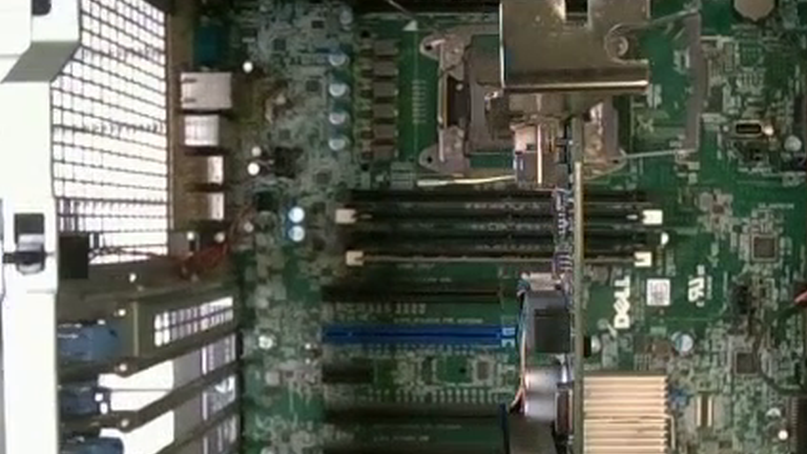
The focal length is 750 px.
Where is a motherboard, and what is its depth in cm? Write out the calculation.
Location: (397, 239)
Edge pixels: (232, 240), (805, 212)
Apparent size = √((805 - 232)² + (240 - 212)²) = 574 px
Real size ≈ 28.6 cm
Distance from the camera = focal length × real size / apparent size = 750 × 28.6 / 574 = 37.4 cm
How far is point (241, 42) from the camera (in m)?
0.373
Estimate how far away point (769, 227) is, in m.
0.371
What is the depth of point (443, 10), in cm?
37.0
